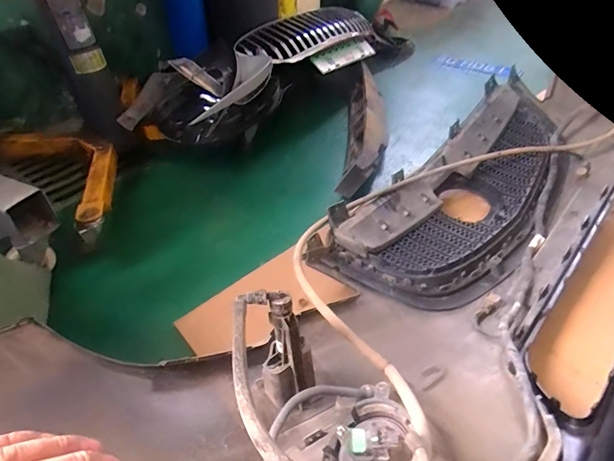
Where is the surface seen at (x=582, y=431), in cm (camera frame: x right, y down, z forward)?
(38.3, 27.9, 51.7)

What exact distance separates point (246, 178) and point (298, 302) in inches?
20.27

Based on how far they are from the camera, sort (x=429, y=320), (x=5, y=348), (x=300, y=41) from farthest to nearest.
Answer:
(x=300, y=41) → (x=429, y=320) → (x=5, y=348)

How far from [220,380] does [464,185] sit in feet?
2.775

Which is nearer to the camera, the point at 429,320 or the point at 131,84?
the point at 429,320

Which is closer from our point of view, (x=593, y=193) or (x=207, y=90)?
(x=593, y=193)

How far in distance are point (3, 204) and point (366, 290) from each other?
74.6 cm

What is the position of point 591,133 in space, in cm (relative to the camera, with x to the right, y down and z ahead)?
(82.2, -27.9, 107.1)

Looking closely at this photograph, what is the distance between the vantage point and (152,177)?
121.5 cm

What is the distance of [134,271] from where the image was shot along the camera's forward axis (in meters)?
0.902

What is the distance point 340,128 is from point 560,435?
109.7 centimetres

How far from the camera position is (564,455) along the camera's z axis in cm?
48.4

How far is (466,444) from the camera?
52.7 cm

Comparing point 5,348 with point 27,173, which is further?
point 27,173

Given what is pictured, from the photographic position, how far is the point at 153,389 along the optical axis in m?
0.485

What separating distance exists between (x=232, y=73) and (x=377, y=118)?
0.485 m

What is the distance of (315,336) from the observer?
2.048ft

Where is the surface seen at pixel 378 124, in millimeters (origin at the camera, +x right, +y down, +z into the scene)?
(230, -341, 1200)

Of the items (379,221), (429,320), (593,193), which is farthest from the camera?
(593,193)

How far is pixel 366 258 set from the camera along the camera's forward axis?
78.1 centimetres

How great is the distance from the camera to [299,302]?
2.604 ft

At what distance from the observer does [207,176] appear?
3.911 ft

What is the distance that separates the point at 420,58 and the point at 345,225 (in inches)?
55.13
